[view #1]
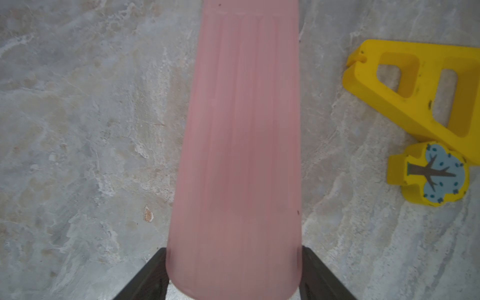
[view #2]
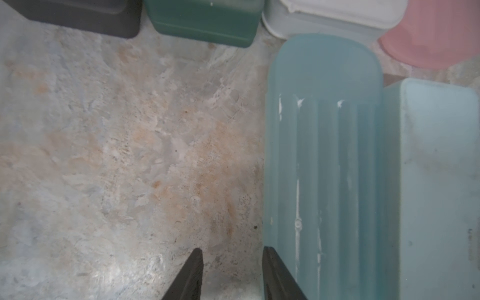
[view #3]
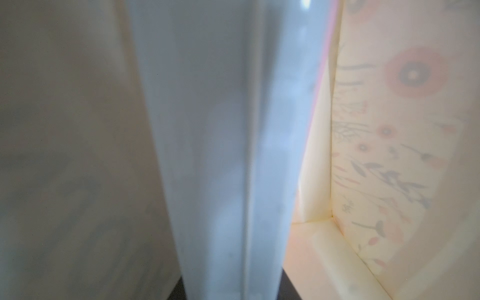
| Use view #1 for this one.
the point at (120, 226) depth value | 5.5 in. |
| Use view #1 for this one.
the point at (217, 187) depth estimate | 3.4 in. |
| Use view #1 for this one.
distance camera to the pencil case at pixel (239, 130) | 3.8 in. |
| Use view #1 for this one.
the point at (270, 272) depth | 3.0 in. |
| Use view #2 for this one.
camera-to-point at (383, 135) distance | 4.9 in. |
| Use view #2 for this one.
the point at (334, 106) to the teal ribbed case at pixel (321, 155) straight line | 1.3 in. |
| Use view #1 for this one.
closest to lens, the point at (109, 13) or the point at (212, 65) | The point at (212, 65). |
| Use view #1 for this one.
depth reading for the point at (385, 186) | 5.9 in. |
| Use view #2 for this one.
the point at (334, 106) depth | 4.6 in. |
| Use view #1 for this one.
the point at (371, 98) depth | 5.8 in. |
